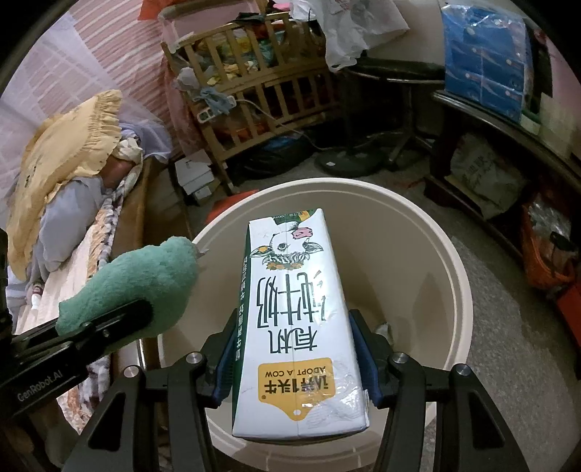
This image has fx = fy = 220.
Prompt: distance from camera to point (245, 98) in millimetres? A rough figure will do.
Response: Looking through the camera, point (245, 98) is about 787mm away.

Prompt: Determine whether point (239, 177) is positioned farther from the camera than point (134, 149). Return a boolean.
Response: True

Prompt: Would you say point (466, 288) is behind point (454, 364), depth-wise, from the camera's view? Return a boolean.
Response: True

